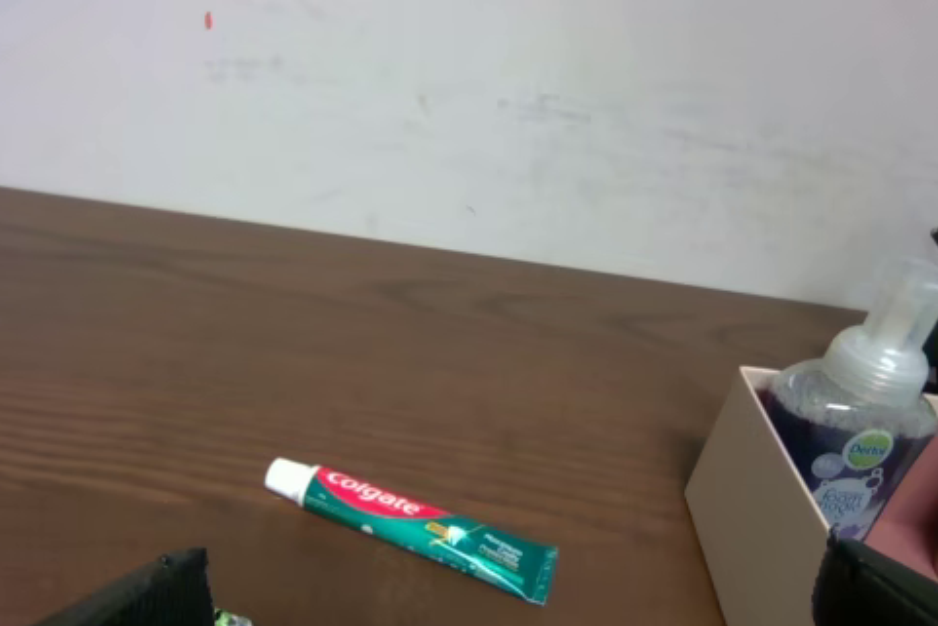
<question>Which gripper side, left or right, should face away from the bottle located at x=851, y=412 for a sideways push, as the camera sees it?</question>
<answer>left</answer>
<question>If pixels are streamed from the bottom row upward, does the bottle located at x=851, y=412 arrive after the tube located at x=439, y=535?</question>
<answer>yes</answer>
<question>A list of the two items meant to run from right to left was accidentally written left to right. Which item heads that mistaken list, the bottle located at x=851, y=412 or the tube?</question>
<answer>the tube</answer>
<question>Using screen coordinates where y increases downward, is the dy needed to move a cursor from the bottle located at x=851, y=412 to the tube negative or positive?</question>
<answer>positive</answer>
